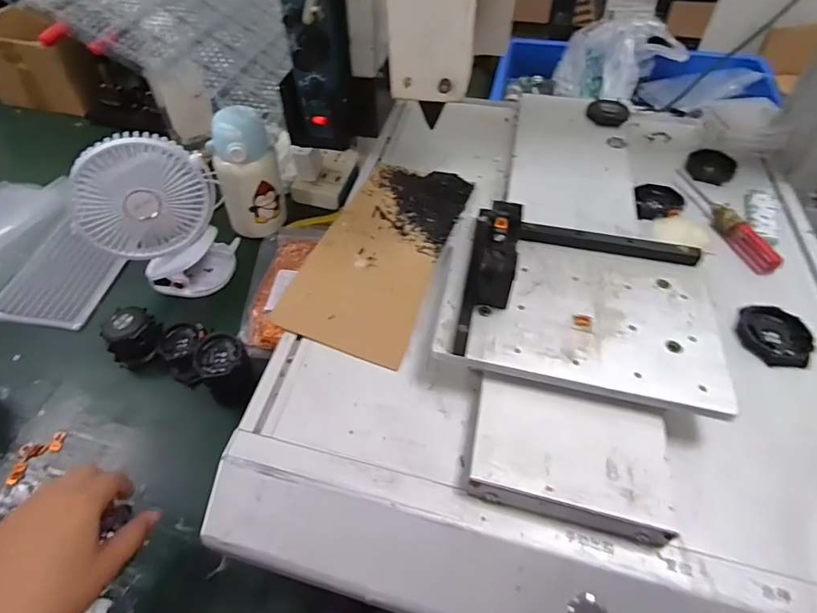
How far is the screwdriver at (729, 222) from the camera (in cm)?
47.2
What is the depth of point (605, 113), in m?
0.57
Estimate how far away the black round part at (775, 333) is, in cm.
38.6
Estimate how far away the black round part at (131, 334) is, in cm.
55.5
